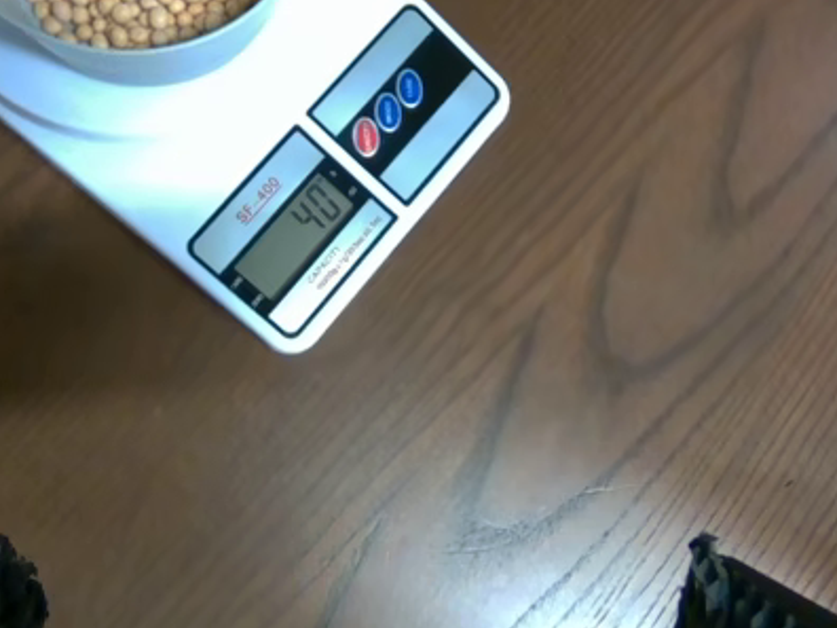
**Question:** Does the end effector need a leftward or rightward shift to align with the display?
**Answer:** left

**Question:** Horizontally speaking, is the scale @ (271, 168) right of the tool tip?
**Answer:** Nope.

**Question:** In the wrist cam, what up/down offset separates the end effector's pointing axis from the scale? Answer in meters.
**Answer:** up by 0.017

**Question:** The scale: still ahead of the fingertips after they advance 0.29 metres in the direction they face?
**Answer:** Nope.

